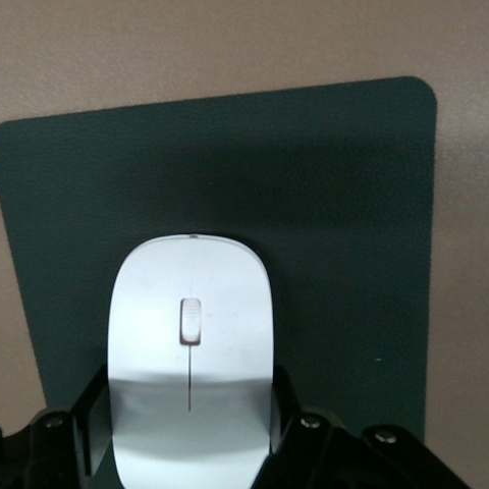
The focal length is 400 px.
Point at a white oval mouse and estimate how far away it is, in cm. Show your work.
Pixel: (189, 336)
Endpoints: (108, 361), (272, 361)
Apparent size = 272 - 108 = 164 px
Actual size ≈ 5.4 cm
Distance from the camera = focal length × actual size / apparent size = 400 × 5.4 / 164 = 13.2 cm
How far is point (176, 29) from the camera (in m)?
0.134
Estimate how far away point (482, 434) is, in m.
0.168
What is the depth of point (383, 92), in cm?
13.6
